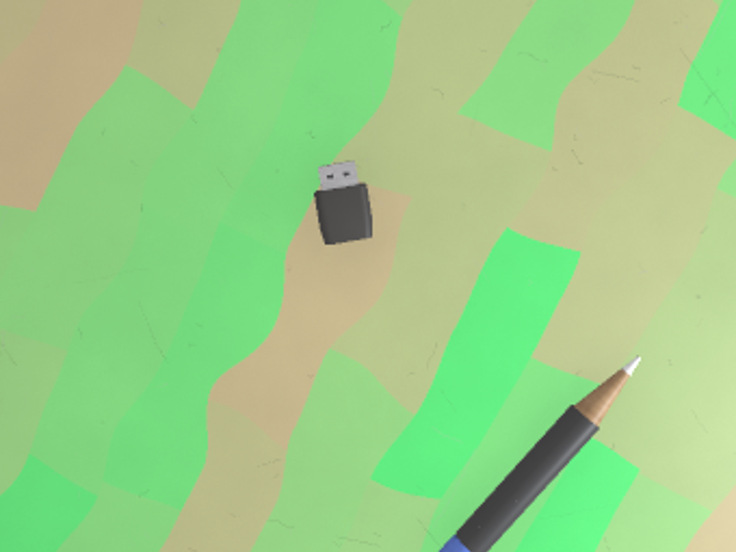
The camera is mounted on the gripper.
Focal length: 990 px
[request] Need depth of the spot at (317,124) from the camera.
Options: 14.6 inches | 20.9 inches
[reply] 14.6 inches
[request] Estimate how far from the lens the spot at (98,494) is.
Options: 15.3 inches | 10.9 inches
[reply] 15.3 inches
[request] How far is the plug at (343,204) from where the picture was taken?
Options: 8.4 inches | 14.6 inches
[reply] 14.6 inches
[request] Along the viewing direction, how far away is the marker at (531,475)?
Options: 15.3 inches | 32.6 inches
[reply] 15.3 inches
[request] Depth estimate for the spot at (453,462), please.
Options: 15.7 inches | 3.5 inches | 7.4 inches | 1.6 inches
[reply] 15.7 inches
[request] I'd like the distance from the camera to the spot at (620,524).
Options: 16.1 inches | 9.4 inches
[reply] 16.1 inches
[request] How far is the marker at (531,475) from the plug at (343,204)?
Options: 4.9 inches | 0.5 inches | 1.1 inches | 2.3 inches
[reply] 4.9 inches
